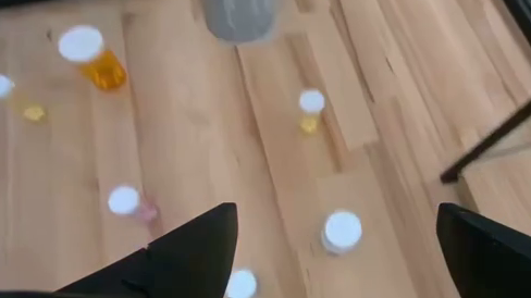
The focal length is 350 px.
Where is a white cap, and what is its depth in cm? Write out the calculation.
Position in the image: (79, 45)
Opposite edges: (58, 44), (102, 44)
Size in pixels = 102 - 58 = 44 px
Physical size ≈ 4.5 cm
Distance = focal length * physical size / size in pixels = 350 * 4.5 / 44 = 35.8 cm
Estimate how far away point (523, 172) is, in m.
0.37
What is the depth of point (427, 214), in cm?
39.1
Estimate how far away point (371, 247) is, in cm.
37.5
